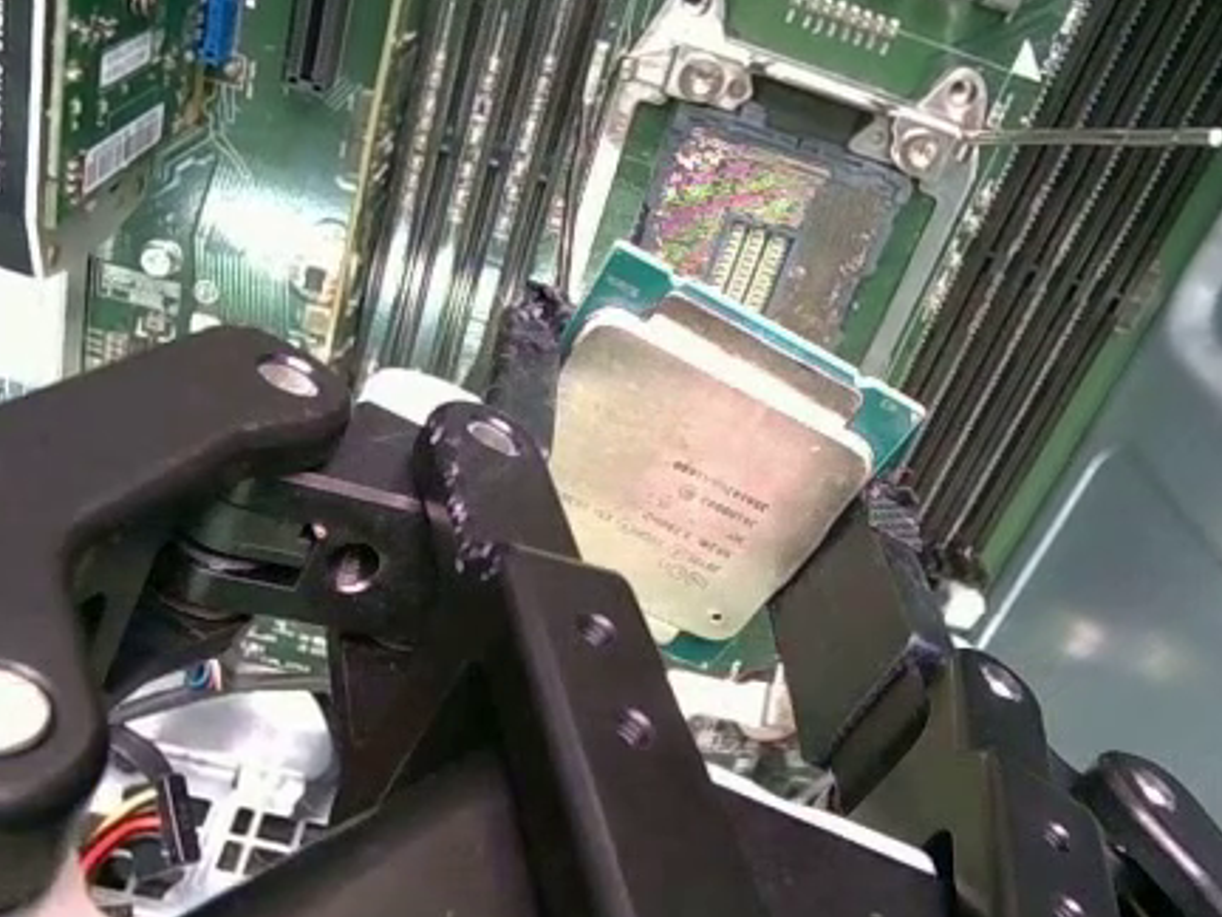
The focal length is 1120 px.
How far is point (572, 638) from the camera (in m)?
0.085
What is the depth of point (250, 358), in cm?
10.5
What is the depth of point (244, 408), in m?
0.098
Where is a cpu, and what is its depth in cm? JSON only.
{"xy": [705, 491], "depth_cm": 14.7}
